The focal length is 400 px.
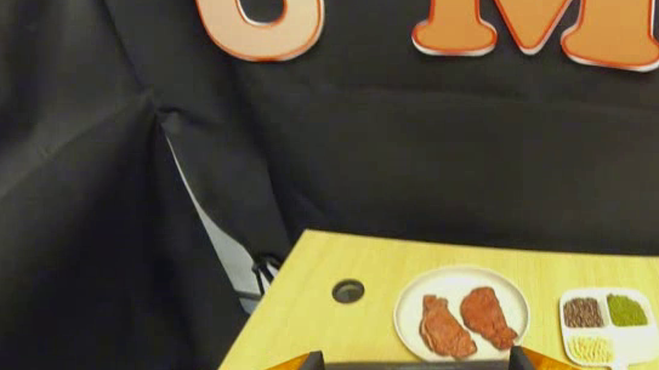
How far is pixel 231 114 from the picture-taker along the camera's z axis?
34.28 inches

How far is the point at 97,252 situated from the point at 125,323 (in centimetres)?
22.5

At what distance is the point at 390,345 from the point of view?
1.735ft

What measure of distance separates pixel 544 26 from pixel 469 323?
485 mm

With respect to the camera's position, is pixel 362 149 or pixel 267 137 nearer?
pixel 362 149

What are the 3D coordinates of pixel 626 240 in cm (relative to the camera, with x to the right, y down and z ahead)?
(53.8, 11.5, 55.0)

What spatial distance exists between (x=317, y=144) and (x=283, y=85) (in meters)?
0.146

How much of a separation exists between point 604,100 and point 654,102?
0.080m

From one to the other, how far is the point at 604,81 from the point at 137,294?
1.077m

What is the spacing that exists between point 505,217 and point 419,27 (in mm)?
400

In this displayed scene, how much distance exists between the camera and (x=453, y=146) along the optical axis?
0.594 metres

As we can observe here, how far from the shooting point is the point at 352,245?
2.516ft

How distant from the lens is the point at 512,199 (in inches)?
23.76

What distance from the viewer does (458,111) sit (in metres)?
0.550

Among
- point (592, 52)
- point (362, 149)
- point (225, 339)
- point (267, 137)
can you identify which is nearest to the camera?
point (592, 52)

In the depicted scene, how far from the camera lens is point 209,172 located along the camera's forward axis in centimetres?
98.1

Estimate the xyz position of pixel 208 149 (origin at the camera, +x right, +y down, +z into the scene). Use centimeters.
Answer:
(-30.9, -10.1, 94.6)

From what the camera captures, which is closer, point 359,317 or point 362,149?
point 359,317

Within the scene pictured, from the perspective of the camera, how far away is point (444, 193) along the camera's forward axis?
665 millimetres

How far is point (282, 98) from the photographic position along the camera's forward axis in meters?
0.713

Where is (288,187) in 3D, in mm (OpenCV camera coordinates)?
(-98, 6, 911)

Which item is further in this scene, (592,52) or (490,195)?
(490,195)

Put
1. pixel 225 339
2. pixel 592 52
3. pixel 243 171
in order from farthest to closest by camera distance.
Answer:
pixel 225 339, pixel 243 171, pixel 592 52
